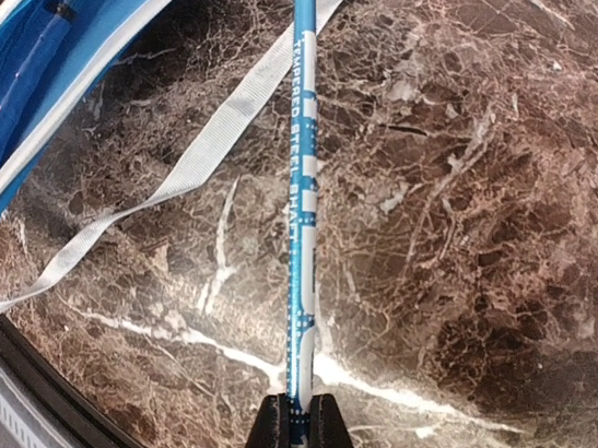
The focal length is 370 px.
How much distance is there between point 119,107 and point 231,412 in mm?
194

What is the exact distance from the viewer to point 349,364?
0.532 ft

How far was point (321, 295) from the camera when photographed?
0.17 metres

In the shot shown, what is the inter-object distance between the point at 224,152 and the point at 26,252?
0.20m

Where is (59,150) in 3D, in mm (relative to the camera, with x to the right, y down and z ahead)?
(-175, -54, 232)

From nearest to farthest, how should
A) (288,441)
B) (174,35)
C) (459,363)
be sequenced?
1. (288,441)
2. (459,363)
3. (174,35)

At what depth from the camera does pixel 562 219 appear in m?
0.14

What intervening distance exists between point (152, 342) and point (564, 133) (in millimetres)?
238

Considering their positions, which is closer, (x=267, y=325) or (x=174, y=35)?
(x=267, y=325)

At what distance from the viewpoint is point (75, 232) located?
22.2cm

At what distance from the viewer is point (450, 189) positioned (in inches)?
5.96

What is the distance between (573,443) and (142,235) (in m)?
0.25

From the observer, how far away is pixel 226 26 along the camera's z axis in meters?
0.19

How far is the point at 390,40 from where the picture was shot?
161mm

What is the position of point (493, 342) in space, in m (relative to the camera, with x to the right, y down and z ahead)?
(0.084, 0.052, 0.142)

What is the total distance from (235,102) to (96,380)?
0.20m

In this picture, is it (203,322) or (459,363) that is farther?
(203,322)

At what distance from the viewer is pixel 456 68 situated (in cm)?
15.1

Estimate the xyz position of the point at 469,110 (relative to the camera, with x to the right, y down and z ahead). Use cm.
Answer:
(7.6, -5.0, 14.9)

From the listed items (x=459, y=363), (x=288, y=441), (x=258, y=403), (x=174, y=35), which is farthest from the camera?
(x=174, y=35)

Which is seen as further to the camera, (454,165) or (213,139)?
(213,139)

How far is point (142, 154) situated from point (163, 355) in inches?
4.59

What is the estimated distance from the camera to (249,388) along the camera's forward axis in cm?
17.7
